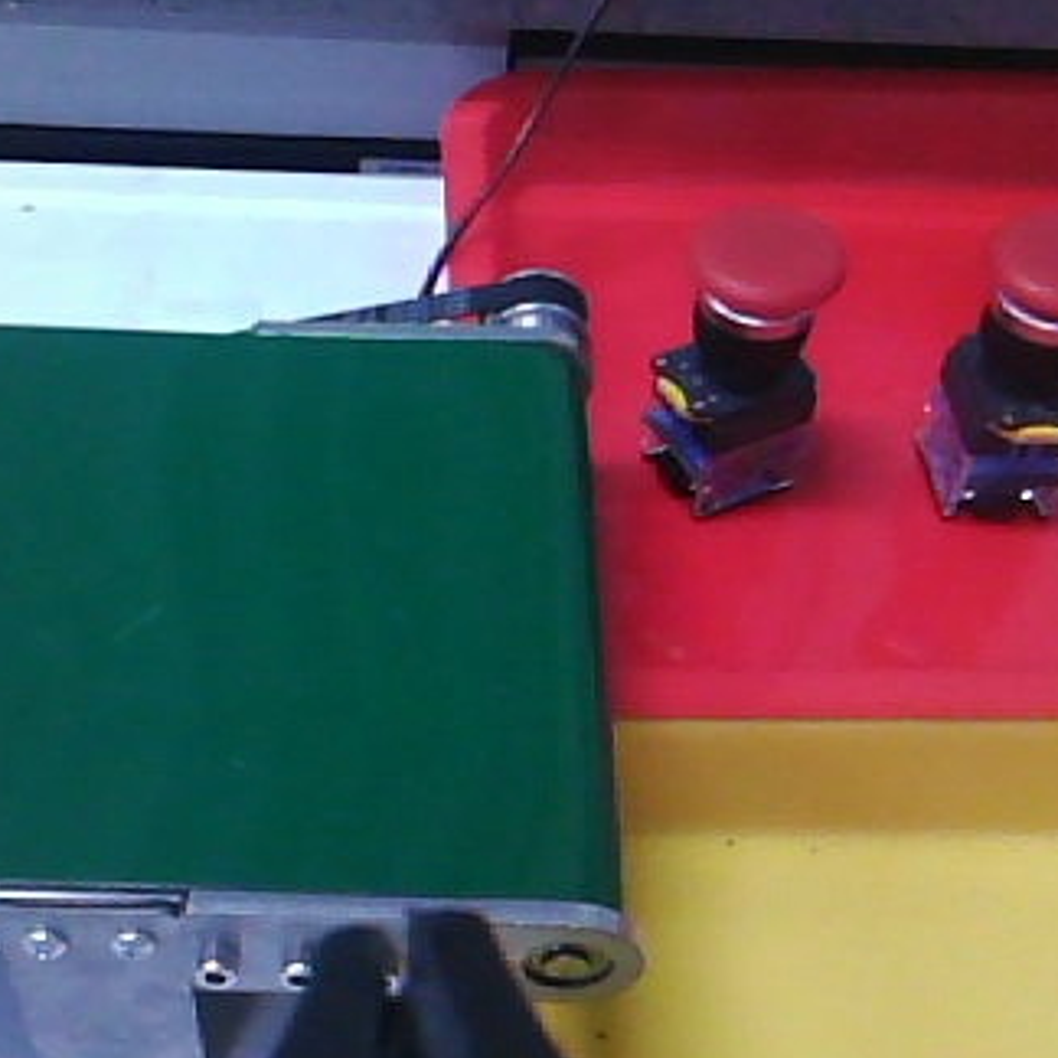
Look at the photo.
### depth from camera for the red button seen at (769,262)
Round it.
15 in

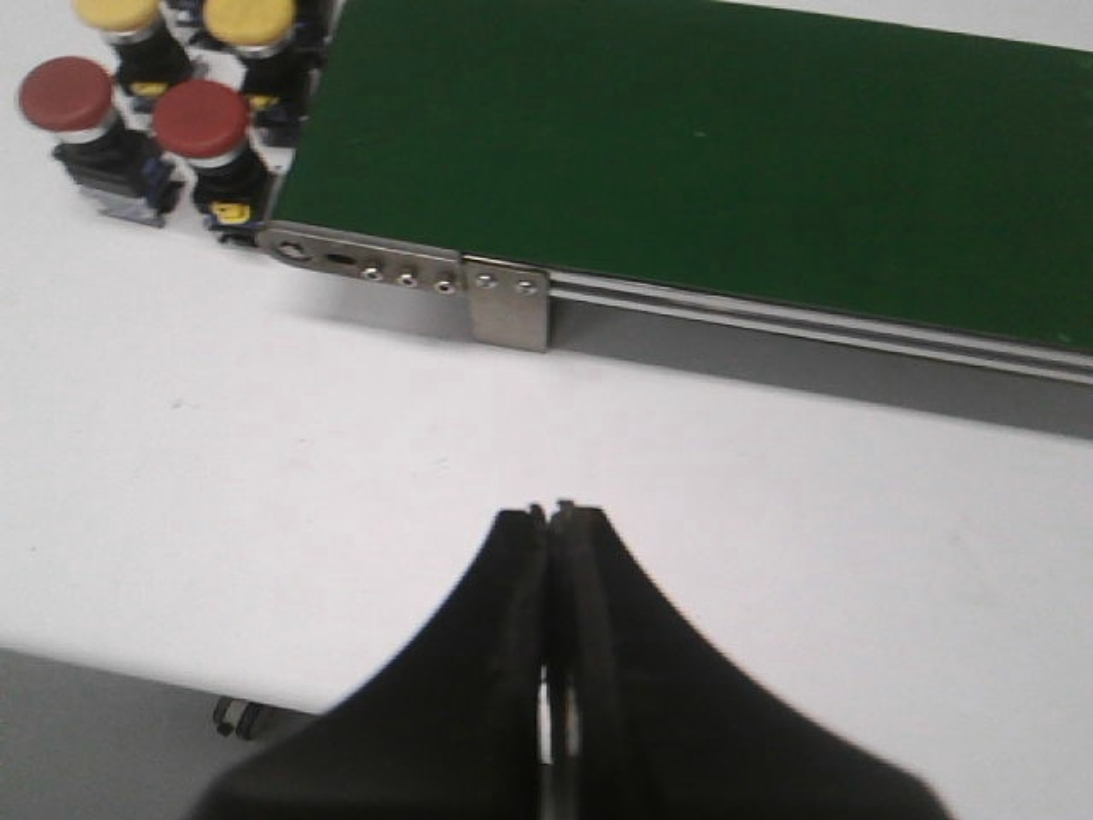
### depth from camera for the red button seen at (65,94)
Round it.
13 in

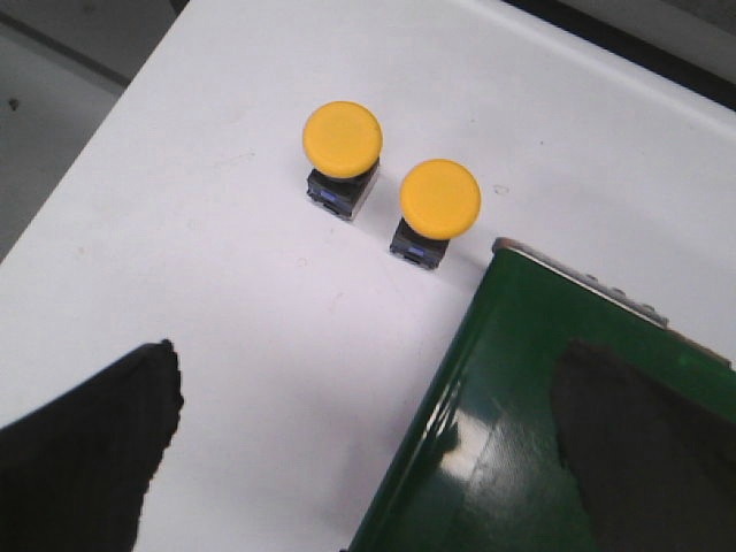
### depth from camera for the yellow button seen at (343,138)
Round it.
11 in

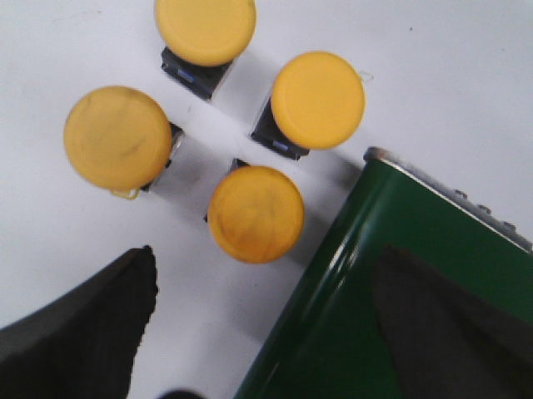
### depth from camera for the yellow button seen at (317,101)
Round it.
6 in

